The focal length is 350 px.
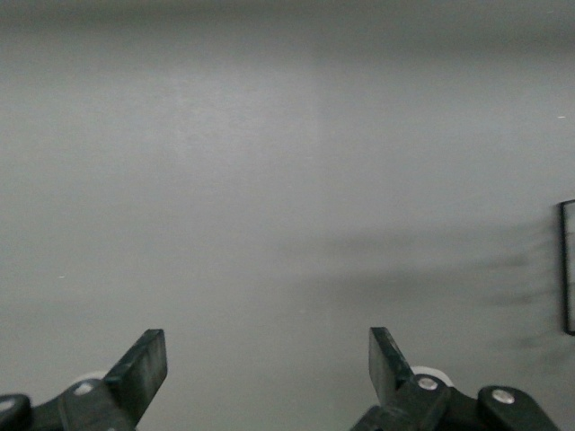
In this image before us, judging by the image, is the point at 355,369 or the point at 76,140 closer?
the point at 76,140

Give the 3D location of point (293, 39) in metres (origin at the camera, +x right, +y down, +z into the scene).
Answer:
(0.004, -0.264, 0.507)

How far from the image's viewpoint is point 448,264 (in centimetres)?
56.0

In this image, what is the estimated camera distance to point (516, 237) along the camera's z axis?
1.815 ft

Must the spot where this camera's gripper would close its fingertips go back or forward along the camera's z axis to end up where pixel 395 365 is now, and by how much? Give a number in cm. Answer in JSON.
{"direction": "back", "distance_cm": 4.8}

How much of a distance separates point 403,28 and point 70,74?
0.497m

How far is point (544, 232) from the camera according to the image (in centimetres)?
55.2

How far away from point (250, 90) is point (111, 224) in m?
0.302

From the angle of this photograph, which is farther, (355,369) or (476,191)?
(355,369)

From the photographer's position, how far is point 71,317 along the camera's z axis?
1.874 ft

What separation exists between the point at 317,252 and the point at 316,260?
0.044ft

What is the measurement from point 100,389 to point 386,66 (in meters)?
0.533

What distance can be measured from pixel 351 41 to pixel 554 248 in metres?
0.458

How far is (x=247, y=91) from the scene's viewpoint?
1.699 feet

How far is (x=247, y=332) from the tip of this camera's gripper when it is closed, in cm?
43.6

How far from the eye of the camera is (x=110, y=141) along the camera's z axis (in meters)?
0.529

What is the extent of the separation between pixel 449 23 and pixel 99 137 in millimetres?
549

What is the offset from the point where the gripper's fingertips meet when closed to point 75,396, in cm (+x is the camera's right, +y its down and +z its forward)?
(-5.3, -1.0, -6.3)

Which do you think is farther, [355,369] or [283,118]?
[355,369]

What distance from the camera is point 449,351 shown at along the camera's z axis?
0.582 meters

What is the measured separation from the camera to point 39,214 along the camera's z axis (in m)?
0.546

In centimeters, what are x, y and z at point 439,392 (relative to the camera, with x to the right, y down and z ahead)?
(4.3, 5.0, 10.0)

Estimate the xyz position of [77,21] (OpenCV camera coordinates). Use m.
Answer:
(-0.309, -0.287, 0.502)

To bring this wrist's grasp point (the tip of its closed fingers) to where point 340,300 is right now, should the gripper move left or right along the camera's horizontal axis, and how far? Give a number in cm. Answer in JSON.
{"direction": "right", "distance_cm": 9.2}

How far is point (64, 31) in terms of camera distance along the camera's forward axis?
0.504m
